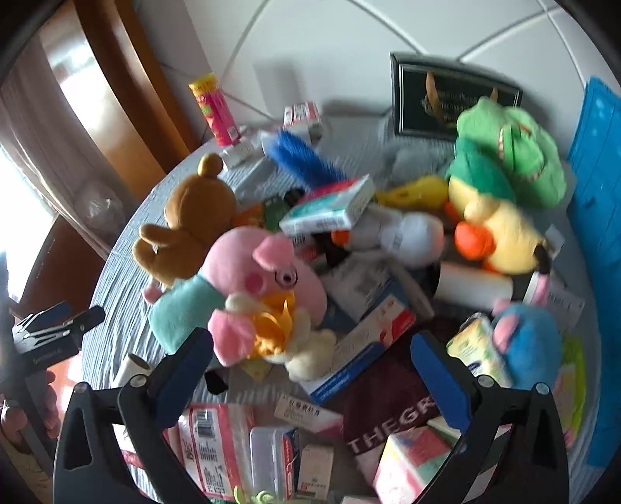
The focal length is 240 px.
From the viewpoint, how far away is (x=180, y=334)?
0.642 feet

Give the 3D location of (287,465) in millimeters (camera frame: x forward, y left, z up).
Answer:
(157, 21, -184)

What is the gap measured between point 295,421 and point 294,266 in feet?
0.532

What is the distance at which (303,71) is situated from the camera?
17.96 inches

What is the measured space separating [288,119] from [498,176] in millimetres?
427

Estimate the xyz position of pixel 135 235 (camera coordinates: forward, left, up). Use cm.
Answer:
(45.6, 41.7, 6.4)

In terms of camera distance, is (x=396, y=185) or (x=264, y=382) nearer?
(x=264, y=382)

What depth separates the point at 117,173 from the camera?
2.280ft

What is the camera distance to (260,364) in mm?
250

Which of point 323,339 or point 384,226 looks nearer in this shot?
point 323,339

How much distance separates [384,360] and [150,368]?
1.075 feet

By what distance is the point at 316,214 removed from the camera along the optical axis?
9.81 inches

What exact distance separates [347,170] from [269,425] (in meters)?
0.410

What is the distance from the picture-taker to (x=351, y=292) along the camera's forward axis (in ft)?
0.852

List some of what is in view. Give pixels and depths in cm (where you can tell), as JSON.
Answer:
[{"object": "bear plush", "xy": [186, 216], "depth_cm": 27.7}, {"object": "pig plush", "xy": [255, 287], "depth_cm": 20.3}, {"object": "black box", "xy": [446, 101], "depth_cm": 32.6}, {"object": "blue-and-white box", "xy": [360, 349], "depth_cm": 22.5}, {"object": "blue crate", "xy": [598, 232]}, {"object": "blue brush", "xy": [306, 159], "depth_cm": 35.2}]

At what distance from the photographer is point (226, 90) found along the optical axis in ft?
1.744

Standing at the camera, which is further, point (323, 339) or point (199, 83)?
point (199, 83)

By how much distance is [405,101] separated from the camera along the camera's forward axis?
1.205 ft
